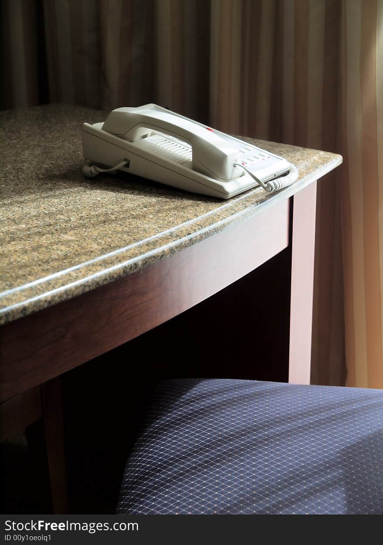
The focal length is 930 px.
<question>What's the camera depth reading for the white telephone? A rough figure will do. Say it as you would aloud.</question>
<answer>One hundred ten centimetres.</answer>
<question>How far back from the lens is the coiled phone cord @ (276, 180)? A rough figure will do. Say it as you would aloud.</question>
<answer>One hundred six centimetres.</answer>
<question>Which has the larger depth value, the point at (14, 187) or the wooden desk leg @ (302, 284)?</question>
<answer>The wooden desk leg @ (302, 284).</answer>
